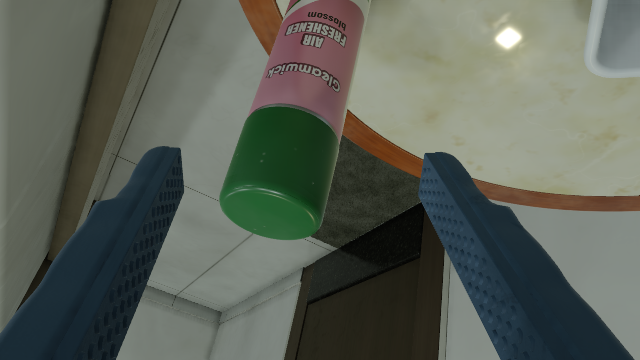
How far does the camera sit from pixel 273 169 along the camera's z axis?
237 millimetres

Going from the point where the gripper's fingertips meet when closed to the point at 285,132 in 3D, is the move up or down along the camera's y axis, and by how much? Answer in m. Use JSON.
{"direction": "up", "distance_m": 0.021}

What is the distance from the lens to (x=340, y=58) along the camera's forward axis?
11.47 inches

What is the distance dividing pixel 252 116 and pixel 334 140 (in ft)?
0.152

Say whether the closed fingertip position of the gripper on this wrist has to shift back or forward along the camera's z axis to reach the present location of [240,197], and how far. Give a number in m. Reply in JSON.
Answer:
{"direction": "forward", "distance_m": 0.074}

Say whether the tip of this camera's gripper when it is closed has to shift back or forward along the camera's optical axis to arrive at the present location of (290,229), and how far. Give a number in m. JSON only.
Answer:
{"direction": "forward", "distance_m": 0.091}

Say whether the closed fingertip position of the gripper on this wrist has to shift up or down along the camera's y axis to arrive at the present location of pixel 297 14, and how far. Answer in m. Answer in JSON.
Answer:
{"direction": "up", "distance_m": 0.101}

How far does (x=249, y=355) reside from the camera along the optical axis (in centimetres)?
237.2

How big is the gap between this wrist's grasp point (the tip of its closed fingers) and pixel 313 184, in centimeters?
7.6

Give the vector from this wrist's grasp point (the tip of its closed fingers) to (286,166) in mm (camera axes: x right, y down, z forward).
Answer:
(-11, -4, 71)

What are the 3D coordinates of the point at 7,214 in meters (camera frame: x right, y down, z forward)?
(-0.512, 0.056, 0.804)

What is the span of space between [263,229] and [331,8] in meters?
0.145

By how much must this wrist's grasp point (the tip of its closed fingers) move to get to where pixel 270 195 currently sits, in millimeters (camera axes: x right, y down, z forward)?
(-18, 10, 66)

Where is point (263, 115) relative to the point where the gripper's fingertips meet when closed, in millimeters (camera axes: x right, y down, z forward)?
(-24, -31, 91)

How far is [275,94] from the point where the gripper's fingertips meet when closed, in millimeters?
109

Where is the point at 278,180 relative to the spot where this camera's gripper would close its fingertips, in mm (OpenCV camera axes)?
(-14, 3, 66)

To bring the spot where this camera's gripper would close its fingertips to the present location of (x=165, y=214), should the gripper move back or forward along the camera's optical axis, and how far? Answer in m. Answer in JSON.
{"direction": "back", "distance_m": 0.026}

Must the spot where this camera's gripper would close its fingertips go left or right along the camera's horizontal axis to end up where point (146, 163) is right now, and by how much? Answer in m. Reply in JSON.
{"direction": "left", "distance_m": 0.046}

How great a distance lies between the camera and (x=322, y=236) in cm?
192.2
